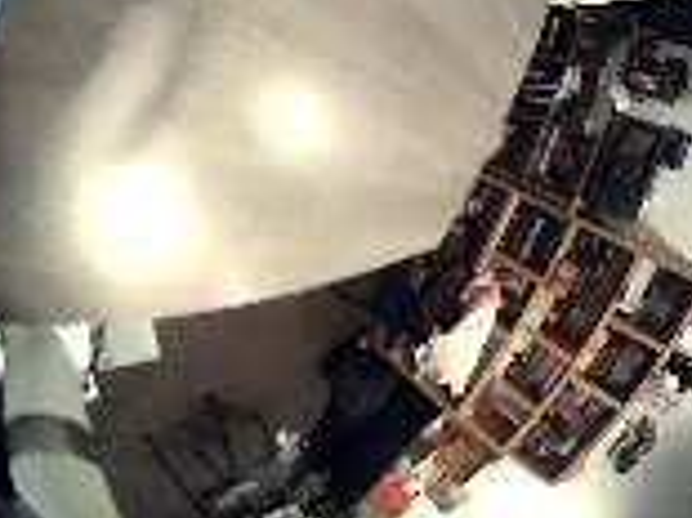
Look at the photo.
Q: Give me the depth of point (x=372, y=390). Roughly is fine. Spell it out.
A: two thousand thirty-one millimetres
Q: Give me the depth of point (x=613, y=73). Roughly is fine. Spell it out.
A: one thousand three hundred ninety-five millimetres
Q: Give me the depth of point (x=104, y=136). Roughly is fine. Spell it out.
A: one hundred eighty-eight millimetres
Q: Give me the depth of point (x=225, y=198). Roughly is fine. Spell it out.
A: two hundred seventy-six millimetres
